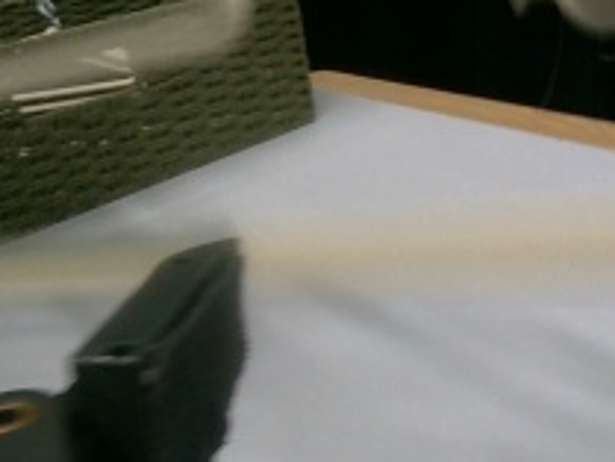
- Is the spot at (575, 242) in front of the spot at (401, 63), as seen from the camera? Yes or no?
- Yes.
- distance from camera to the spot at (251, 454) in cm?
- 24.9 centimeters.
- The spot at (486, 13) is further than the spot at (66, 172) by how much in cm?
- 113.3 centimeters.
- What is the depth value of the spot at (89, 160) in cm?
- 46.6 centimeters.
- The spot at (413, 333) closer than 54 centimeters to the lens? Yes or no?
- Yes.
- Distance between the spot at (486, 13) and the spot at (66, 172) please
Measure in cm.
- 138.8 centimeters.
